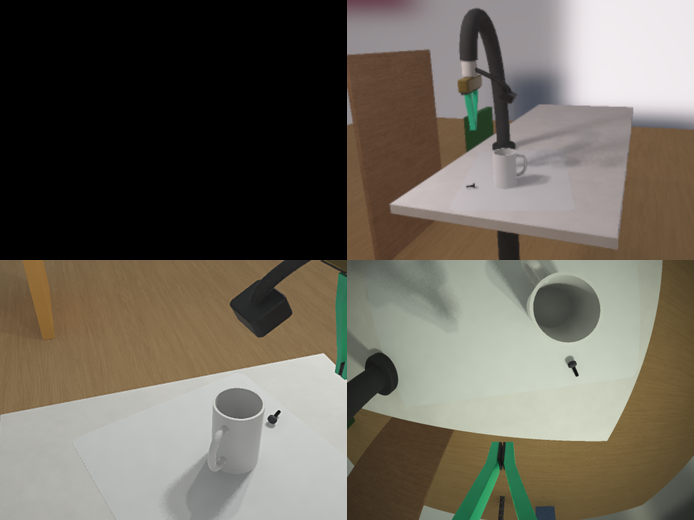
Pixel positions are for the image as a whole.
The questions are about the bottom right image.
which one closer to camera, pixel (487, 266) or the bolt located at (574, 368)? pixel (487, 266)
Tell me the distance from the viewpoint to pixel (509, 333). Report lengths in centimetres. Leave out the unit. 23.0
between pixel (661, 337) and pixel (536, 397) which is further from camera pixel (661, 337)
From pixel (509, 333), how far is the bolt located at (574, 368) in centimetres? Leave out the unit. 11.3
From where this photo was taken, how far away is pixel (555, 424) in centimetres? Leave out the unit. 31.2
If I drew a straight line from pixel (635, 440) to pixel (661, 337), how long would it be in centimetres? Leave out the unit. 131.8
